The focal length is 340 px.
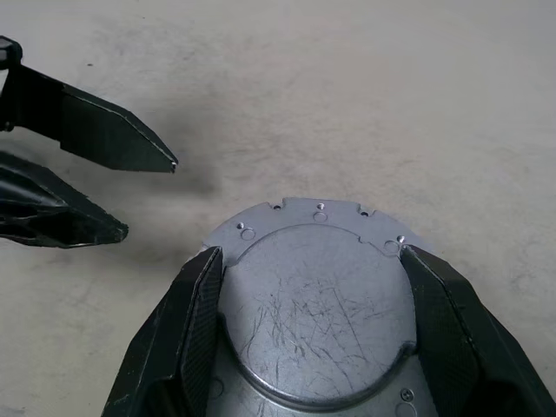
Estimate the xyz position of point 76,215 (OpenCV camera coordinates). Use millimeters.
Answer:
(-56, 2, 96)

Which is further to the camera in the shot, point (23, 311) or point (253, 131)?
point (253, 131)

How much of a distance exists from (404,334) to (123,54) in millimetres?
294

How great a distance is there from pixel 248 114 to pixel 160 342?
172 millimetres

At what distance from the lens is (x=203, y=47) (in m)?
0.28

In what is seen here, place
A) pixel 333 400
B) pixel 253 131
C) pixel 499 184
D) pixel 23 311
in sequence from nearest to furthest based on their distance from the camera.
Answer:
pixel 333 400 < pixel 23 311 < pixel 499 184 < pixel 253 131

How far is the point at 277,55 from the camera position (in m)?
0.27

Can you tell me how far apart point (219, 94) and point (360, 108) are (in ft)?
0.31

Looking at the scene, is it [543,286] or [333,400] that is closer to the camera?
[333,400]

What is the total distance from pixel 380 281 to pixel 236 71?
0.21m

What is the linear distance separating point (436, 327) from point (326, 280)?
31 millimetres

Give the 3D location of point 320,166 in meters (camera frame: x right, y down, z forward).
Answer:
(0.024, -0.022, 0.180)

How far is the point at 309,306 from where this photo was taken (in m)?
0.09

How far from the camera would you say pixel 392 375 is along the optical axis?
0.272 ft

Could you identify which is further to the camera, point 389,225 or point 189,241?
point 189,241

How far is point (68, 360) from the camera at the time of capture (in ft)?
0.39

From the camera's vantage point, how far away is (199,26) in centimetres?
30.9

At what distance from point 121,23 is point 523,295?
366 mm

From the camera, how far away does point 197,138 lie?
0.20 metres

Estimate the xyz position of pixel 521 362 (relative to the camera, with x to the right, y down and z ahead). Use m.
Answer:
(0.045, 0.028, 0.062)

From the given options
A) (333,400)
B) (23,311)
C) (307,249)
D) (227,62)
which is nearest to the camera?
(333,400)

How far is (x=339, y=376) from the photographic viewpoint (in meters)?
0.08

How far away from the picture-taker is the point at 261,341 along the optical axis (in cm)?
8.8
